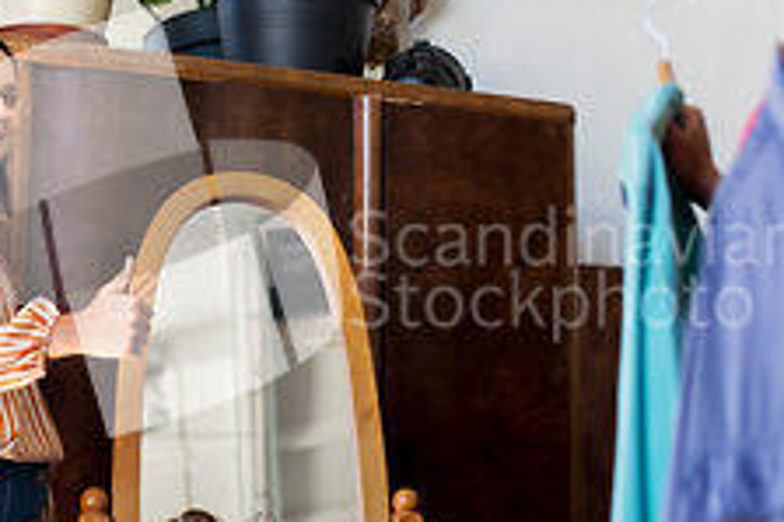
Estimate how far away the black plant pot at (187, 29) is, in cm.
223.6
